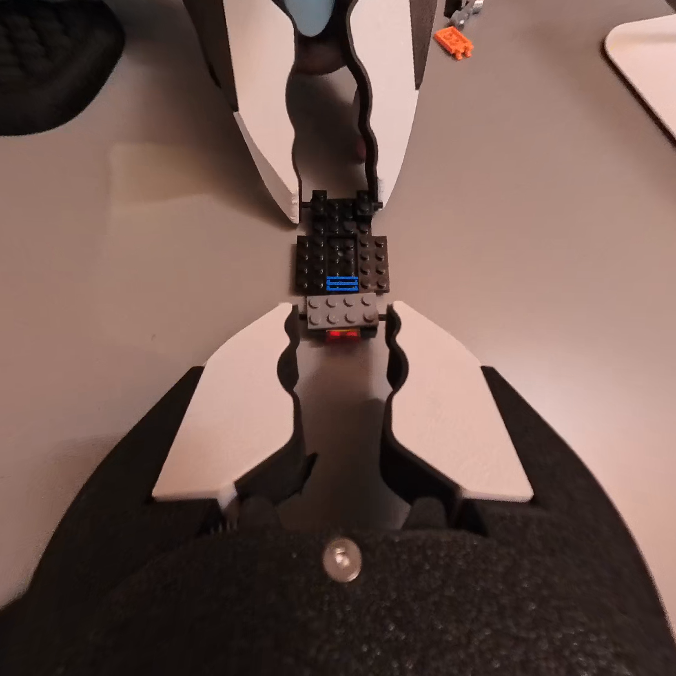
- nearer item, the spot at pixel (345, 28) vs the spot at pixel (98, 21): spot at pixel (345, 28)
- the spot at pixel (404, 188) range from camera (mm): 193
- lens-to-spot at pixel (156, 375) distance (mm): 159
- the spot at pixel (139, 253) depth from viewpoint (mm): 178
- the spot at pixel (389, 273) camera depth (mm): 177
